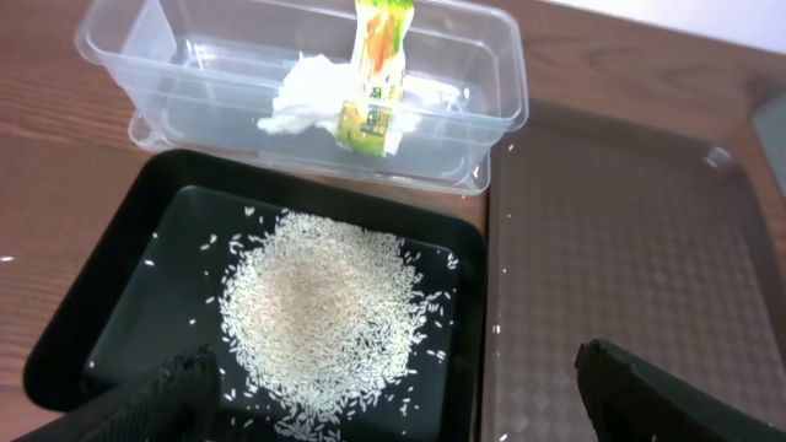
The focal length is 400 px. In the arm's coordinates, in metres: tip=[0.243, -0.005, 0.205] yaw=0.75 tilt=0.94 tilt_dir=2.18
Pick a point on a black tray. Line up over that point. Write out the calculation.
Black tray: at (118, 329)
Where the gripper would land: (337, 402)
Offset right in the image ~ -0.159 m
Offset up in the image ~ 0.045 m
Image right, in the arm's axes = (cos(yaw), sin(yaw)) = (cos(0.75), sin(0.75)) = (0.732, 0.682)
Image up, in the arm's axes = (-sin(yaw), cos(yaw)) = (-0.682, 0.732)
Move = offset right * image right + offset up * image up = -0.159 * (0.732, 0.682) + 0.045 * (-0.682, 0.732) = (-0.147, -0.075) m
Target = tip + move = (0.243, -0.005) + (-0.147, -0.075) = (0.096, -0.080) m
Distance to move = sqrt((-0.147)**2 + (-0.075)**2) = 0.165 m
Lined up already (within 0.02 m)? 0.165 >= 0.02, so no
